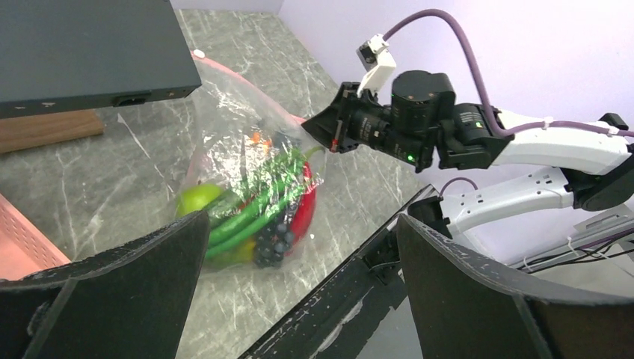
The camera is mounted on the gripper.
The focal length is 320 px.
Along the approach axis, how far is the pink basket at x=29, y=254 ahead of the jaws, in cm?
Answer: Approx. 8.3 cm.
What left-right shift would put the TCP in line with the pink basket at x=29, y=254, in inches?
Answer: Looks like 12.8 in to the left.
